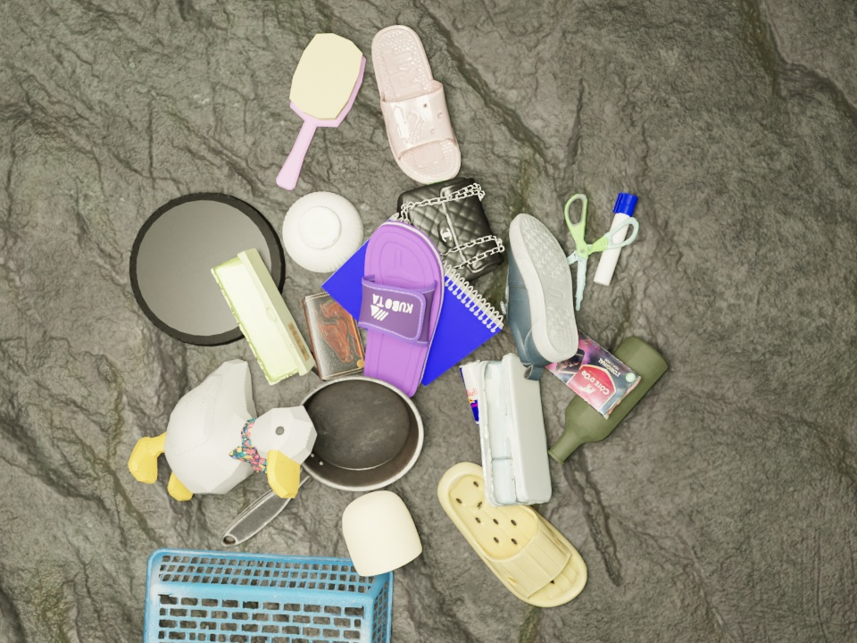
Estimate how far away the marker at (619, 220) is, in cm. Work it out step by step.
Edge pixels: (628, 193), (602, 285)
Actual span parallel to the image plane ≈ 13.8 cm
Span in pixels = √((628 − 602)² + (285 − 193)²) = 96 px
Focal length ≈ 820 px
Depth = focal length × actual span / span in pixels = 820 × 13.8 / 96 = 117.9 cm
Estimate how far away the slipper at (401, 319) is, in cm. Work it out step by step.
Edge pixels: (409, 224), (389, 383)
Actual span parallel to the image plane ≈ 21.4 cm
Span in pixels = √((409 − 389)² + (383 − 224)²) = 160 px
Depth = focal length × actual span / span in pixels = 820 × 21.4 / 160 = 109.7 cm
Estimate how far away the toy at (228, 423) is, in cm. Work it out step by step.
Edge pixels: (135, 444), (314, 444)
Actual span parallel to the image plane ≈ 24.3 cm
Span in pixels = 314 − 135 = 179 px
Depth = focal length × actual span / span in pixels = 820 × 24.3 / 179 = 111.3 cm
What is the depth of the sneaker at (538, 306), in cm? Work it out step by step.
Edge pixels: (520, 214), (538, 378)
Actual span parallel to the image plane ≈ 23.2 cm
Span in pixels = √((538 − 520)² + (378 − 214)²) = 165 px
Depth = focal length × actual span / span in pixels = 820 × 23.2 / 165 = 115.3 cm
